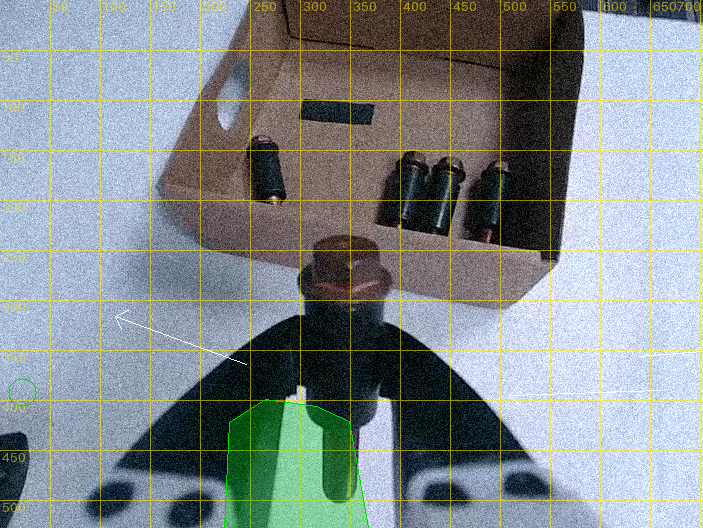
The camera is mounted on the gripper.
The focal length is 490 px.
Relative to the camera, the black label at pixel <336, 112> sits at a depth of 33.0 centimetres.
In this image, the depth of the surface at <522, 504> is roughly 7.3 centimetres.
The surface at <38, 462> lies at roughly 25.0 centimetres from the camera.
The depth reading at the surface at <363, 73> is 34.4 centimetres.
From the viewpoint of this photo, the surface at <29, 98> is 35.6 centimetres away.
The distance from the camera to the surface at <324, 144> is 32.1 centimetres.
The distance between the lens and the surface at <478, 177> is 30.3 centimetres.
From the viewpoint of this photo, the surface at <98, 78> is 36.0 centimetres away.
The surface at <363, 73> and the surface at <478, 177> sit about 11.4 centimetres from each other.
